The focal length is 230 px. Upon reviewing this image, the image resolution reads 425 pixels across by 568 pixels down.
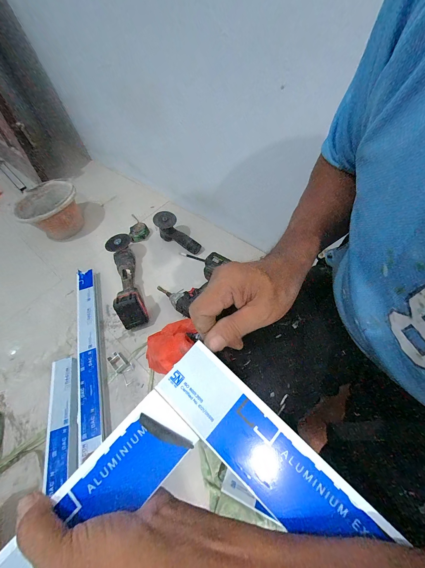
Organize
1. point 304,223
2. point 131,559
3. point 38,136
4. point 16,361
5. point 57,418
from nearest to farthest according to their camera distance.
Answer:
point 131,559 → point 304,223 → point 57,418 → point 16,361 → point 38,136

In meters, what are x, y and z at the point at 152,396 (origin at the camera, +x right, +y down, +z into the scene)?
(-0.056, 0.104, 0.212)

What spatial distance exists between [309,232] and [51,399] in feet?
2.61

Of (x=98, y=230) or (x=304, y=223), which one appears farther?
(x=98, y=230)

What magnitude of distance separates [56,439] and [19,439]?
12.4 centimetres

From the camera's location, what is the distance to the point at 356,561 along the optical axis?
0.15 m

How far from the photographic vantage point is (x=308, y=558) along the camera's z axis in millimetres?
158

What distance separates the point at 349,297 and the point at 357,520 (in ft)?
0.68

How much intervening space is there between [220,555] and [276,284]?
0.678ft

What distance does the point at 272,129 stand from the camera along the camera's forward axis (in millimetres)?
528

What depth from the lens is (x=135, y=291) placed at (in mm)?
738

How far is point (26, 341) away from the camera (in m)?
0.79

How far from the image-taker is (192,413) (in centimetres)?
20.8

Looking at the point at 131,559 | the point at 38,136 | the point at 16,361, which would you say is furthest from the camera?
the point at 38,136

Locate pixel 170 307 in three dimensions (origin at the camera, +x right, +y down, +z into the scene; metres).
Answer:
(-0.147, 0.084, 0.812)

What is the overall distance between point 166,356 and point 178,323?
11.4cm

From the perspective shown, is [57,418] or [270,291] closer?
[270,291]

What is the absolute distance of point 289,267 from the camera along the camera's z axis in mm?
245

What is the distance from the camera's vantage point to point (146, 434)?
201mm

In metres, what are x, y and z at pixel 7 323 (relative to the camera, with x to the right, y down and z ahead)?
(-0.731, 0.140, 0.820)

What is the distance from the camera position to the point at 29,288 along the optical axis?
88.7cm

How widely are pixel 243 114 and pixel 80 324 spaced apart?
74.2 centimetres

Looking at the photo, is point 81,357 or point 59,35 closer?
point 59,35
